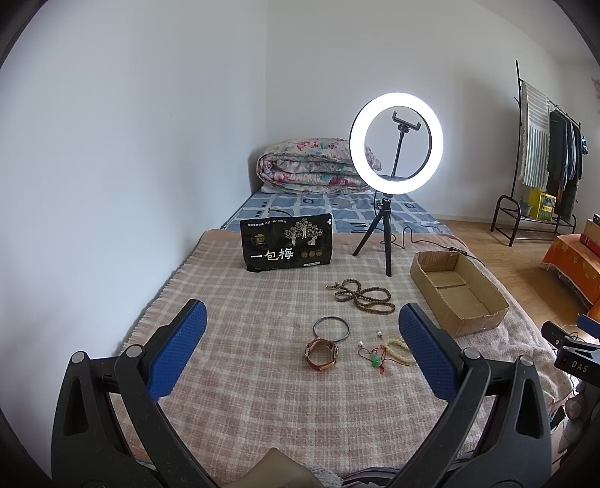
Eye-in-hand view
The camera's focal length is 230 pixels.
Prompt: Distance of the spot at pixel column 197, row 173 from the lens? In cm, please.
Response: The distance from the camera to the spot at pixel column 197, row 173 is 71.1 centimeters.

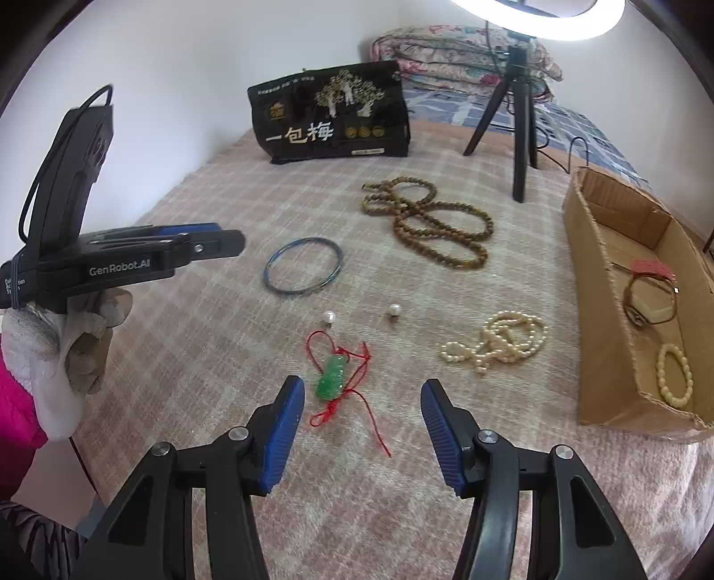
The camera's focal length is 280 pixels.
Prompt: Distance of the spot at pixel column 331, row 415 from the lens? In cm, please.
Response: The distance from the camera to the spot at pixel column 331, row 415 is 15.6 centimeters.

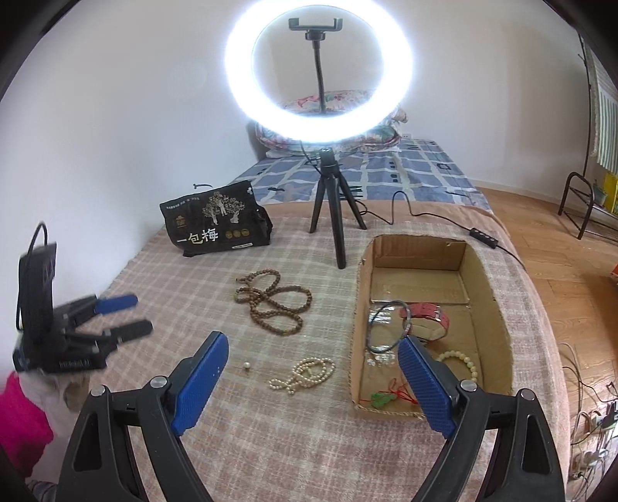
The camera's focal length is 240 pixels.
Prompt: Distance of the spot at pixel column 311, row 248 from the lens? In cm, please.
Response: The distance from the camera to the spot at pixel column 311, row 248 is 46.8 centimeters.

